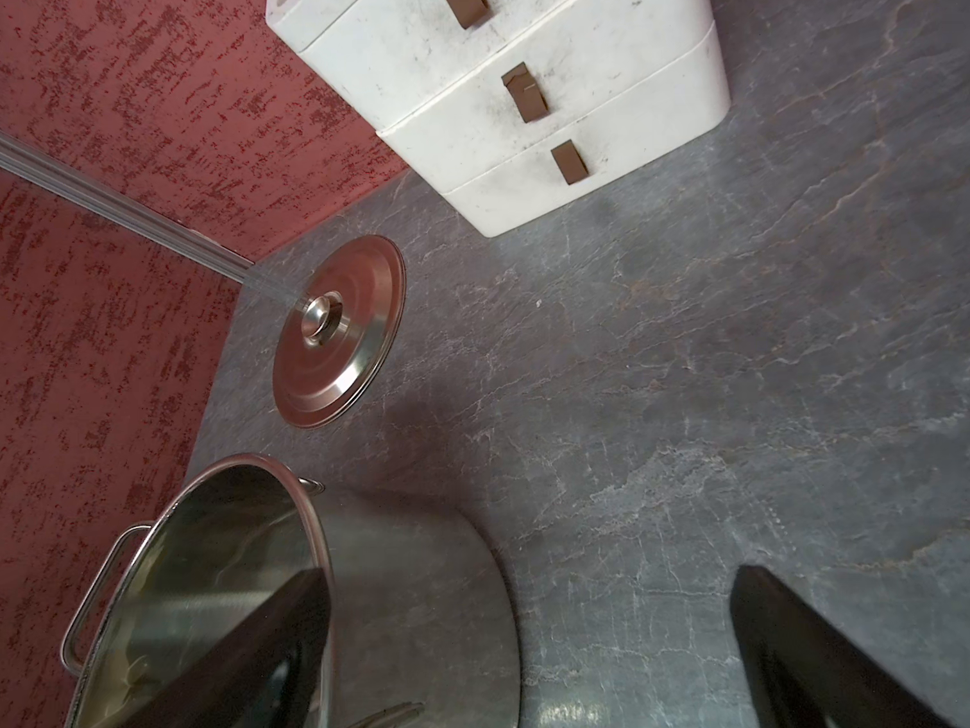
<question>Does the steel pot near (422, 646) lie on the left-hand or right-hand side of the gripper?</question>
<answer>Left</answer>
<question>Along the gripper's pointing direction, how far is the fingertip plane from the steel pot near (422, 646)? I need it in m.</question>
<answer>0.080m</answer>
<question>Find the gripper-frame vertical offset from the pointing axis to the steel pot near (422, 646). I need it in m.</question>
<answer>Down 0.153m</answer>
